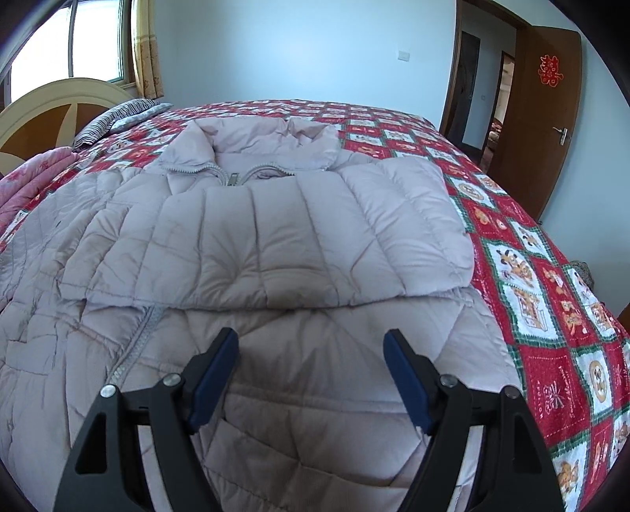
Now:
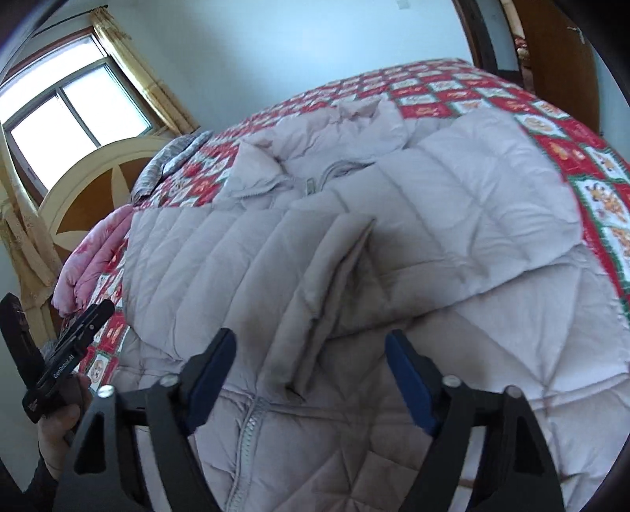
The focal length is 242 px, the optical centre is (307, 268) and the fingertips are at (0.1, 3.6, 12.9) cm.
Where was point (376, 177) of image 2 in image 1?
[290, 187]
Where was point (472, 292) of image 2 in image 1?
[343, 301]
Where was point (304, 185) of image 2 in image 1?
[228, 177]
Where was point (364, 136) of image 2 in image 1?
[299, 151]
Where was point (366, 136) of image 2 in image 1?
[300, 152]
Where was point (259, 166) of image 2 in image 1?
[197, 148]
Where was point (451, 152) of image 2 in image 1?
[365, 184]
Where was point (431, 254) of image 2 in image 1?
[314, 262]
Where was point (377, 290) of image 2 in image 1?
[255, 281]
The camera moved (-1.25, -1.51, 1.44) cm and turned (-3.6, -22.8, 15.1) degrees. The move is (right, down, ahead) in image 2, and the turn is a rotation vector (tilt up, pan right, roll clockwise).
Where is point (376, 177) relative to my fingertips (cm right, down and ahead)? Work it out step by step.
Match in image 1: (290, 187)
Lens distortion: too large to triangulate
Depth by eye: about 19.4 cm
Right of the camera: about 6.0 cm
Down from the camera: about -7.9 cm
Offset = (right, down, depth) - fingertips = (6.0, -7.9, 19.4) - (0.1, 3.6, 12.9) = (5.9, -11.5, 6.5) cm
Between the fingers? no
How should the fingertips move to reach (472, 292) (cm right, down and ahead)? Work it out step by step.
Match in image 1: (343, 301)
Lens distortion: too large to triangulate
Depth by eye: about 10.9 cm
Right of the camera: about 9.0 cm
Down from the camera: about 1.3 cm
Offset = (right, down, depth) - fingertips = (9.0, 1.3, 10.9) - (0.1, 3.6, 12.9) = (8.9, -2.3, -2.0) cm
Between the fingers? no
